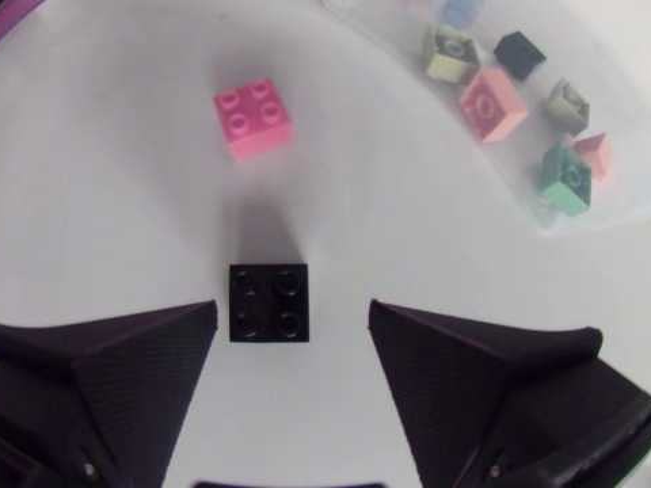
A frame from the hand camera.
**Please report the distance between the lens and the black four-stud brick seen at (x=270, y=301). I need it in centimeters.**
11.6 centimeters

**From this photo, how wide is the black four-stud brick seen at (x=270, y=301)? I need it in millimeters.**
30 millimeters

